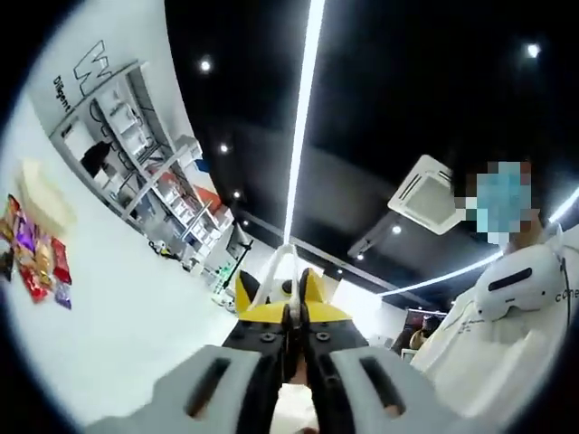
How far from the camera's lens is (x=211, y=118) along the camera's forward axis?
2794 mm

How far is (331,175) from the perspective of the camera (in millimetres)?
2606

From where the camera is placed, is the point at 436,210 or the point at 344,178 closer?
the point at 436,210

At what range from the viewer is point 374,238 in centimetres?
330.3

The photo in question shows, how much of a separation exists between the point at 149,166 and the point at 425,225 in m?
4.127

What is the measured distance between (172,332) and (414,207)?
249.8cm

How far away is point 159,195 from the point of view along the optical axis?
223.9cm

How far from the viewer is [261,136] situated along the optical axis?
2665 mm

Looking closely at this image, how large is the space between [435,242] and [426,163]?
1774 mm

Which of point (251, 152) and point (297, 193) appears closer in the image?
point (251, 152)

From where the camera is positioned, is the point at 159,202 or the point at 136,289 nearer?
the point at 136,289

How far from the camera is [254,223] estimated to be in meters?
5.511

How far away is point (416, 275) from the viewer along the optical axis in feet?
11.848

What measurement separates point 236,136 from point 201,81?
3.782ft

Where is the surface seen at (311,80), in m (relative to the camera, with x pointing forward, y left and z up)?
(1.438, -0.170, 1.265)

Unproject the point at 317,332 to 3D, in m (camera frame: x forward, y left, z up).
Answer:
(0.074, -0.011, -0.052)

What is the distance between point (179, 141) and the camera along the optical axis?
8.383 feet
